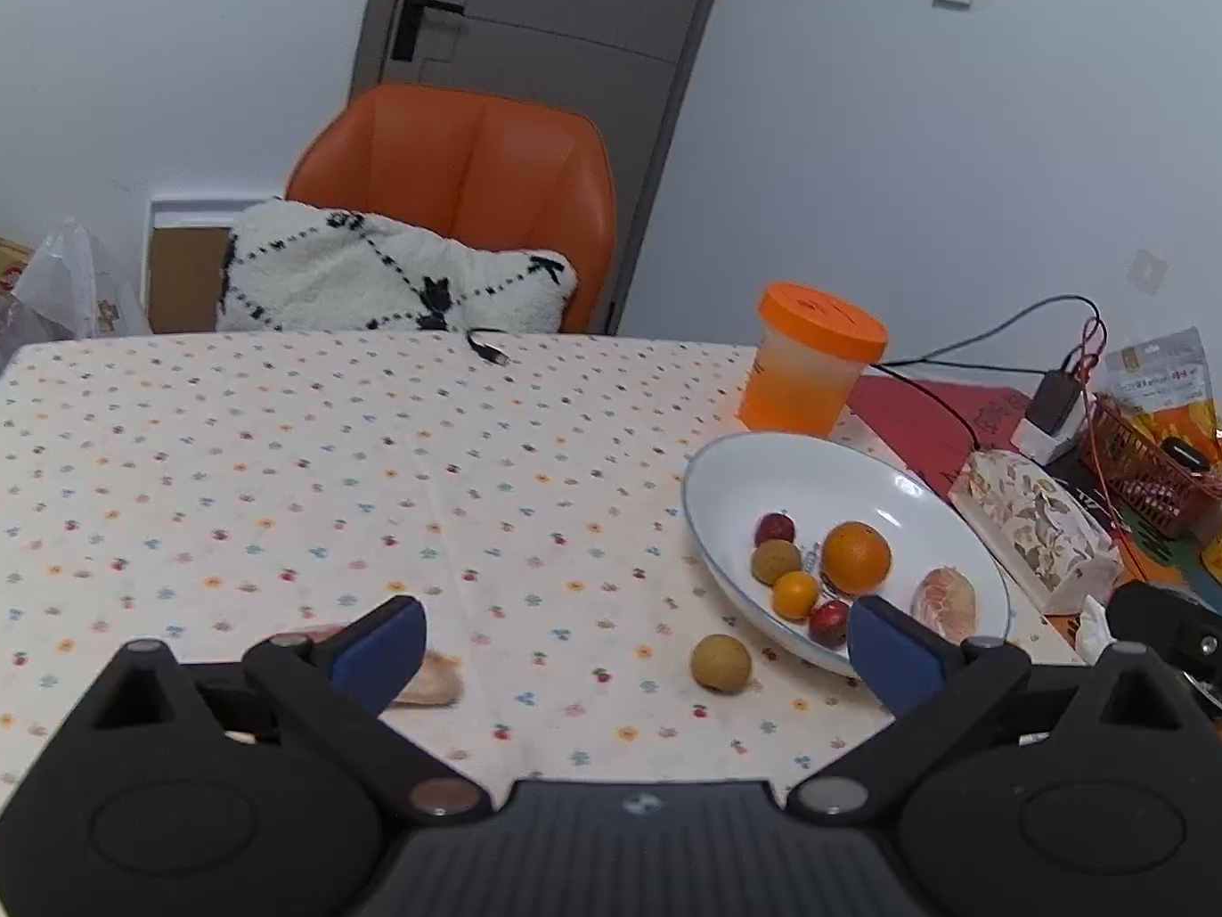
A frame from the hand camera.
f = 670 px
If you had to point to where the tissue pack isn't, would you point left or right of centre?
Left.
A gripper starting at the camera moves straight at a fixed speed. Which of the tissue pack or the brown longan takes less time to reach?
The brown longan.
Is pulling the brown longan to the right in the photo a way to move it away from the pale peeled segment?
No.
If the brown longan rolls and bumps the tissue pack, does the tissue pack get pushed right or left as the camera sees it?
Right.
